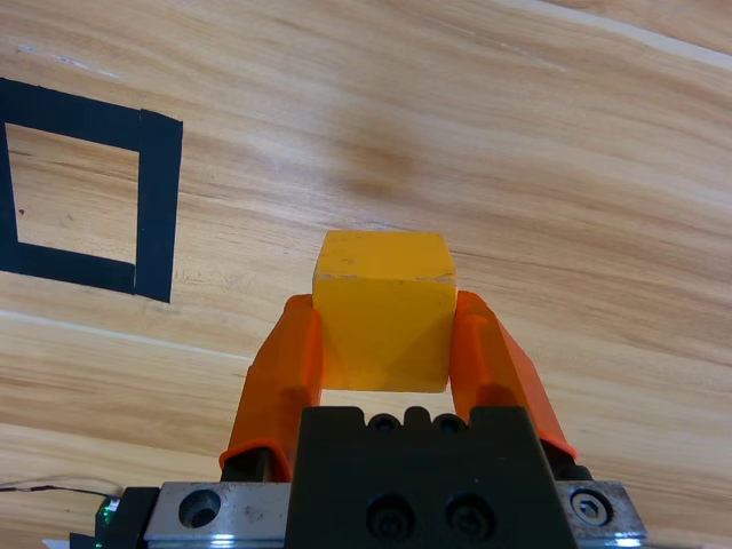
Quick check: how far is point (88,252) from point (64,311) in centimetres?
4.5 cm.
Guess how far point (174,70) is from the lens. Report lengths in centimetres.
20.2 cm.
What's the camera's distance to point (58,533) in centimetres?
34.8 cm.
Report the depth value at point (60,452). Report lengths in centimetres.
30.8 cm.
Compute the depth of point (64,311) in camera coordinates. Report lengths in centimetres.
25.8 cm.
